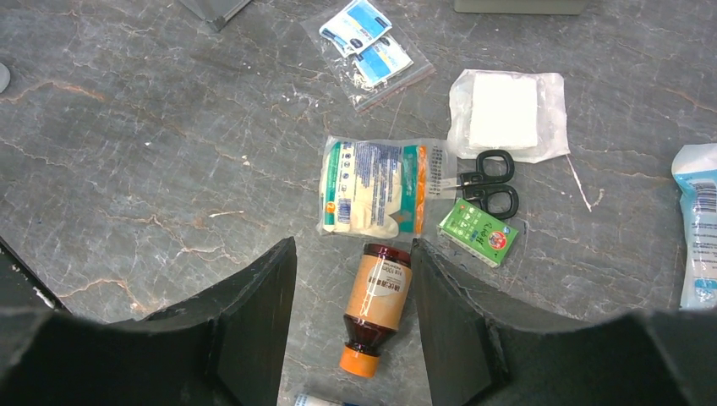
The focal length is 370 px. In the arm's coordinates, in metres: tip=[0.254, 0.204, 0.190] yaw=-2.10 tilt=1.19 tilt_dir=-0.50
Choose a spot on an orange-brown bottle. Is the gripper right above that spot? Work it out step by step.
Orange-brown bottle: at (380, 292)
Where the gripper would land: (367, 278)
Offset right in the picture ≈ 0.009 m
Offset up in the picture ≈ -0.010 m
Picture right, in the arm's axes = (cos(yaw), sin(yaw)) = (cos(-2.10), sin(-2.10)) = (-0.505, -0.863)
Picture up, in the arm's axes = (-sin(yaw), cos(yaw)) = (0.863, -0.505)
Move = offset right × picture right + offset up × picture up = 0.009 × (-0.505, -0.863) + (-0.010) × (0.863, -0.505) = (-0.013, -0.003) m
Goal = tip + move = (0.254, 0.204) + (-0.013, -0.003) = (0.241, 0.201) m
Distance to move = √((-0.013)² + (-0.003)²) = 0.013 m
Lined up (within 0.02 m)? 0.013 < 0.02, so yes
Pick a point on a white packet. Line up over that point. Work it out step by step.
White packet: at (551, 117)
Where the gripper would land: (367, 278)
Offset right in the picture ≈ 0.175 m
Offset up in the picture ≈ 0.153 m
Picture right, in the arm's axes = (cos(yaw), sin(yaw)) = (cos(-2.10), sin(-2.10)) = (-0.505, -0.863)
Picture up, in the arm's axes = (-sin(yaw), cos(yaw)) = (0.863, -0.505)
Move = offset right × picture right + offset up × picture up = 0.175 × (-0.505, -0.863) + 0.153 × (0.863, -0.505) = (0.044, -0.228) m
Goal = tip + move = (0.254, 0.204) + (0.044, -0.228) = (0.298, -0.024) m
Distance to move = √(0.044² + (-0.228)²) = 0.232 m
Lined up already (within 0.02 m)? 0.232 ≥ 0.02, so no
